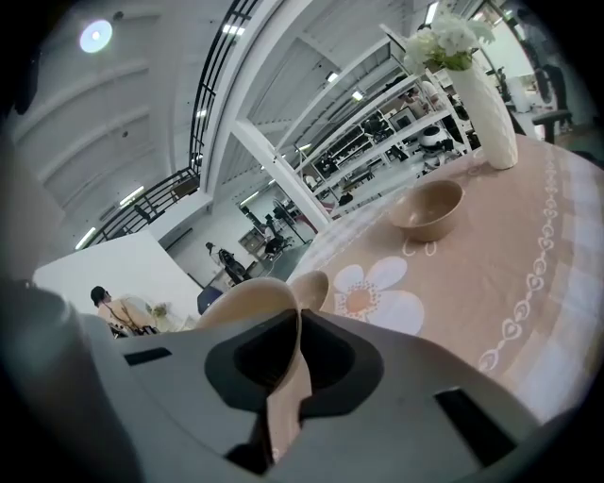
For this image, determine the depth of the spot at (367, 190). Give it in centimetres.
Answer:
181.5 cm
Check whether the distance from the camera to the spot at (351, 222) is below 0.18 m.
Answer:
No
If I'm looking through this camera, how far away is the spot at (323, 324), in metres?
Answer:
0.082 m
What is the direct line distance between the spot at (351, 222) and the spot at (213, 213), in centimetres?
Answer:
526.2 cm
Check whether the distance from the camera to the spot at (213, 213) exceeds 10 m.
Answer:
No
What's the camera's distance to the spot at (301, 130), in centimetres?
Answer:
180.5 cm
